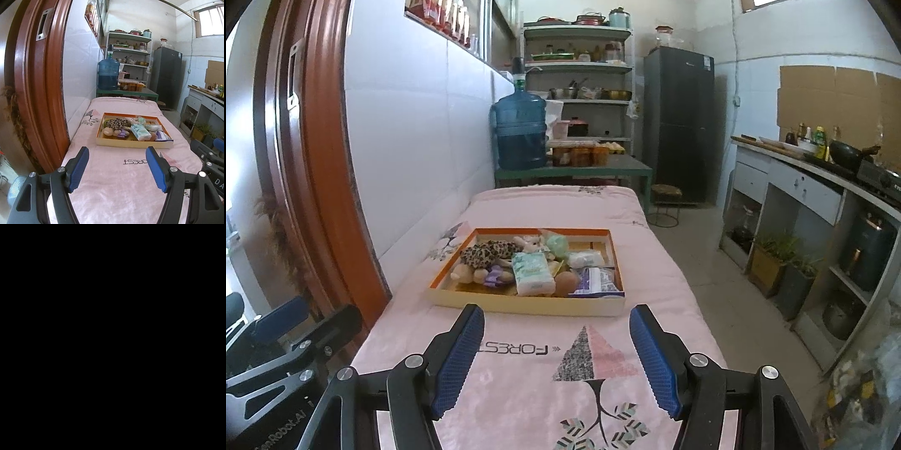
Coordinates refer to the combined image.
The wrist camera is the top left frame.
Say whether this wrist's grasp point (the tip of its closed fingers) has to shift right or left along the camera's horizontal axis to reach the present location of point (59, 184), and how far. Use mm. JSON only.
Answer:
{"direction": "left", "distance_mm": 45}

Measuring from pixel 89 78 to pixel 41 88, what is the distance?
57.2cm

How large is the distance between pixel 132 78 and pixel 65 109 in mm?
2378

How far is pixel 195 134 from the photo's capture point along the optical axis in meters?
1.147

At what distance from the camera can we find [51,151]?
0.310 metres

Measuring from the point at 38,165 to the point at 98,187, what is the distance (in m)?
0.354

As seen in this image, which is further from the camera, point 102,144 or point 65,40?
point 102,144

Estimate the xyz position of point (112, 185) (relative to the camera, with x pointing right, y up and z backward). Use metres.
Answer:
(-0.003, -0.189, -0.228)

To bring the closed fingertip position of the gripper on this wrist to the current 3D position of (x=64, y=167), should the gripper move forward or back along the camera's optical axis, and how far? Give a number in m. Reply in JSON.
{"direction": "back", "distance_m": 0.052}

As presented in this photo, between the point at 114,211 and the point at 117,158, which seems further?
the point at 117,158

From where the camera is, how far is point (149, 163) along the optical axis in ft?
0.320

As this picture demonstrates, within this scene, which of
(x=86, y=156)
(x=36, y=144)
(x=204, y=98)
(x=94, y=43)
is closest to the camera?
(x=86, y=156)

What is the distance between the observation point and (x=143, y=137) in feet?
1.167

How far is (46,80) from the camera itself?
230 millimetres

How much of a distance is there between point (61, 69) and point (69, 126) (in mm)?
219

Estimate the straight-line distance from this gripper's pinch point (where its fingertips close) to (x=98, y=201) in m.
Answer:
0.176

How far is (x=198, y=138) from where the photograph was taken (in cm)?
107.2

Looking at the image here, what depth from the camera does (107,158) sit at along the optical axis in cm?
32.1

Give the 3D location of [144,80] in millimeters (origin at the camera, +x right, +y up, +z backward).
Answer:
(790, 788, -2453)

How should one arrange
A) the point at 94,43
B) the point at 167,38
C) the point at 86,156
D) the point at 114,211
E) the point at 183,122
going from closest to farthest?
the point at 86,156 → the point at 114,211 → the point at 94,43 → the point at 183,122 → the point at 167,38

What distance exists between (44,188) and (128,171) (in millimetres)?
265

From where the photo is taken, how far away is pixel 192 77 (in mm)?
1761

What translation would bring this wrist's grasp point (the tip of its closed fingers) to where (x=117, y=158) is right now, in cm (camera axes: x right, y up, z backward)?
(1.0, -10.6, -19.6)

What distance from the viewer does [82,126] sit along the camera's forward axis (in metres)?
0.490

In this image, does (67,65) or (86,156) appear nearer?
(86,156)

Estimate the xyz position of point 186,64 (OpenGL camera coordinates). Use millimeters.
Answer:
(1757, 1200, -1879)

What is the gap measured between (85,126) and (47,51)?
0.370 meters
